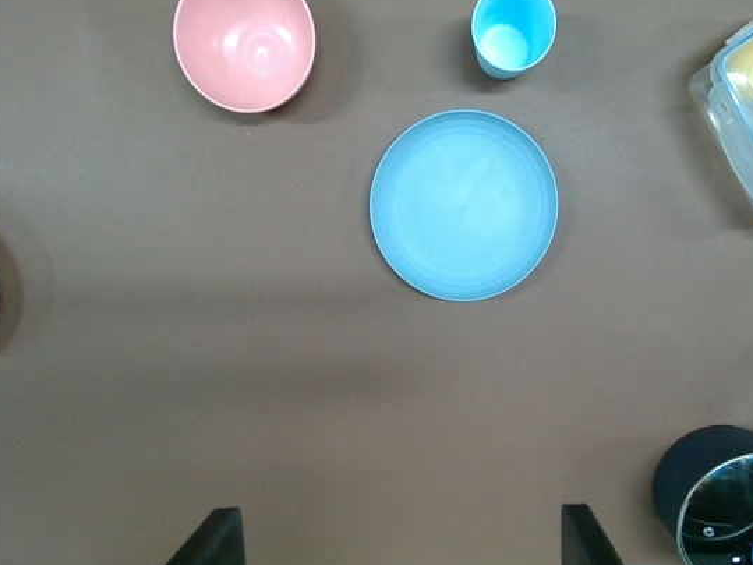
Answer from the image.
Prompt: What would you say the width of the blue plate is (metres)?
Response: 0.204 m

